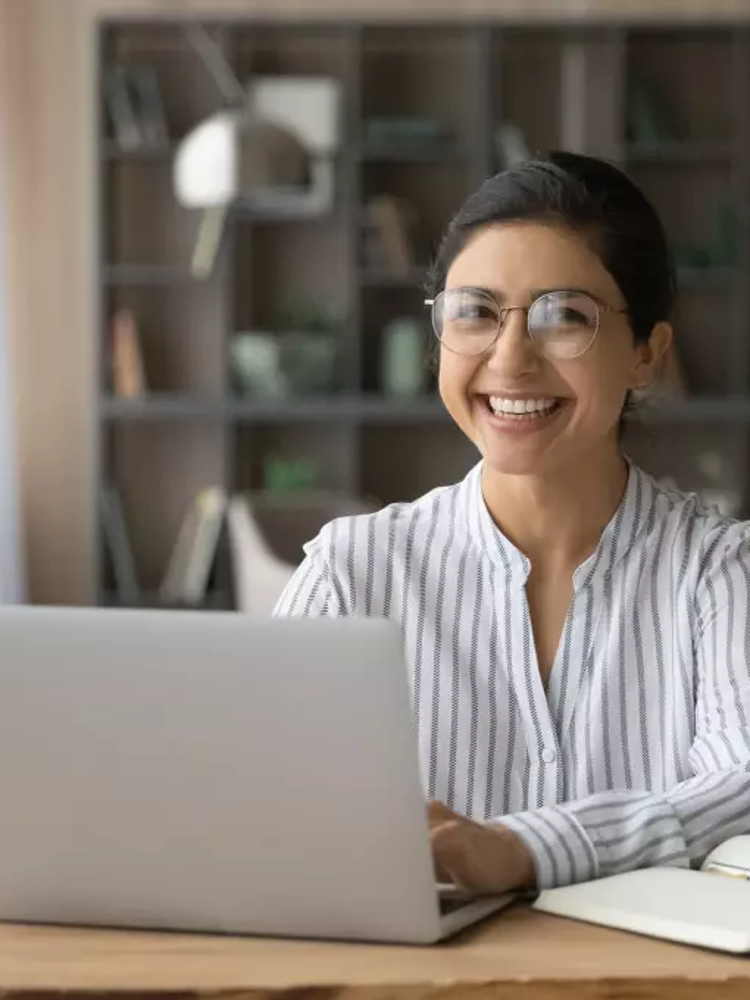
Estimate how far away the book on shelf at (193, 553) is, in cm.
653.9
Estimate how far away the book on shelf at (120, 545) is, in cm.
655.5
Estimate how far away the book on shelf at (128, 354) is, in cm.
652.3
